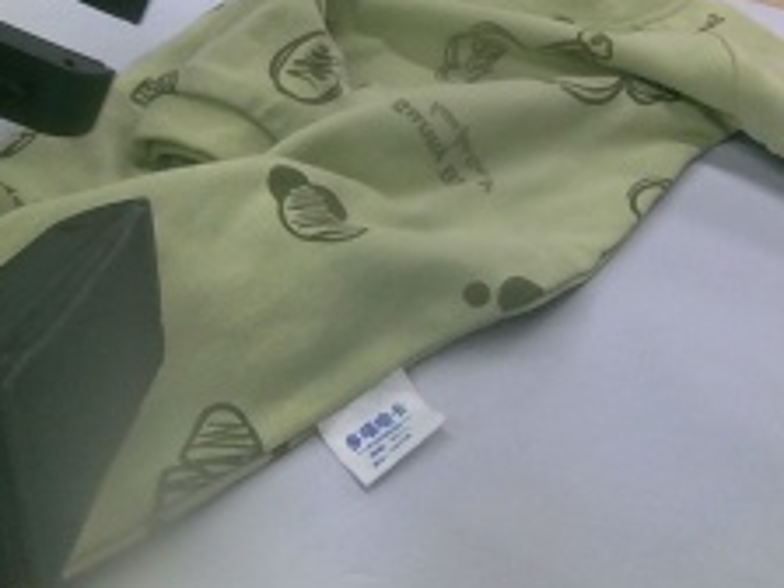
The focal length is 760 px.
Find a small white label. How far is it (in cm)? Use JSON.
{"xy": [383, 428], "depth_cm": 18.3}
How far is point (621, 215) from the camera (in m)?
0.238
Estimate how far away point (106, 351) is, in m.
0.078
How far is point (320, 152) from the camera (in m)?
0.231
